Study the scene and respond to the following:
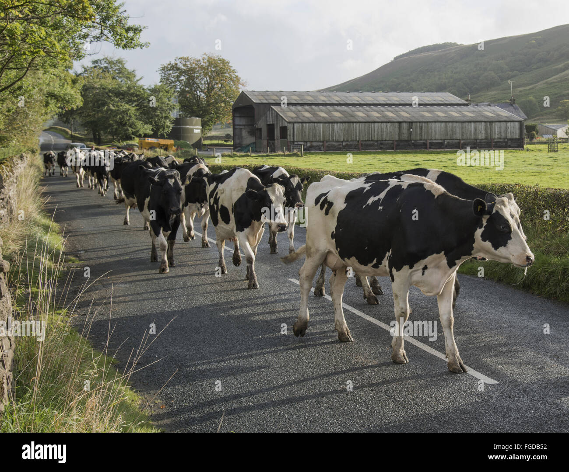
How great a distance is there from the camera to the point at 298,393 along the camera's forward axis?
5566mm

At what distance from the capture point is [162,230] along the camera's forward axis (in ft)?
39.5

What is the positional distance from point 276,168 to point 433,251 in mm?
8979

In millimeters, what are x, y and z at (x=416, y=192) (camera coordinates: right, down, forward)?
(1676, -559, 6480)

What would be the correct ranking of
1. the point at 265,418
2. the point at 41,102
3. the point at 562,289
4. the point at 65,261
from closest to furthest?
the point at 265,418
the point at 562,289
the point at 65,261
the point at 41,102

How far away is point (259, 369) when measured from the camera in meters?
6.26

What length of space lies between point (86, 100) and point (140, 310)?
77252 millimetres

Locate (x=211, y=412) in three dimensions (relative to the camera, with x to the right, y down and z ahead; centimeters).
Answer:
(-75, 180, 520)

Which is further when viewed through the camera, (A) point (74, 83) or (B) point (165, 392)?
(A) point (74, 83)

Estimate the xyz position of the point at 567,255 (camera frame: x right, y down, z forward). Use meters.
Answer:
(5.24, 0.37, 9.45)

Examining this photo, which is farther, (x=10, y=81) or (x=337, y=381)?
(x=10, y=81)

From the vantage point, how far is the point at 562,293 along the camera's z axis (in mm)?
8922

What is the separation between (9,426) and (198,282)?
680cm

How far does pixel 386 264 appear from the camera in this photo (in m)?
6.54

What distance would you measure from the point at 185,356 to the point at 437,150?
5401 centimetres

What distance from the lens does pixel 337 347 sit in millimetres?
6902

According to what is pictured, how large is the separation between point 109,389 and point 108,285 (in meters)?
5.23

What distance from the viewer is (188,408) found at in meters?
5.30

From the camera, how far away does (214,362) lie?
6516mm

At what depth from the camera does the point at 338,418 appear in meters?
5.01

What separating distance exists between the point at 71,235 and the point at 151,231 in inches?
181

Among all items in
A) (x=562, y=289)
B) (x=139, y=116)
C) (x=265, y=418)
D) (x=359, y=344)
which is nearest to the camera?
(x=265, y=418)
